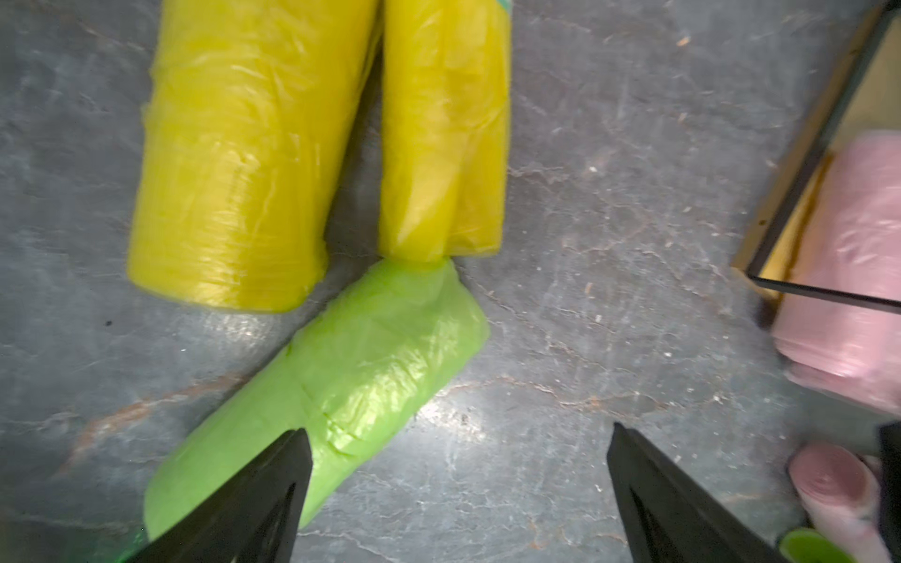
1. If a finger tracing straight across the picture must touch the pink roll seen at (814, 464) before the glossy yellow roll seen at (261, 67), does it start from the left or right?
right
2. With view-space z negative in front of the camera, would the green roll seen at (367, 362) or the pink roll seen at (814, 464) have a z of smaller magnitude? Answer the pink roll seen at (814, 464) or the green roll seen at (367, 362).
the green roll
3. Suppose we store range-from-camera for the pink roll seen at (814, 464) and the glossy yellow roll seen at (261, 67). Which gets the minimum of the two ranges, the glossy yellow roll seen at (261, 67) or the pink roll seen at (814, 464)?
the glossy yellow roll
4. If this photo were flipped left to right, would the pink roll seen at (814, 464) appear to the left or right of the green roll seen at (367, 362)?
left
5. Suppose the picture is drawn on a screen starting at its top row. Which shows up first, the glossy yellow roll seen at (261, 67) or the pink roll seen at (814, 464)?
the glossy yellow roll
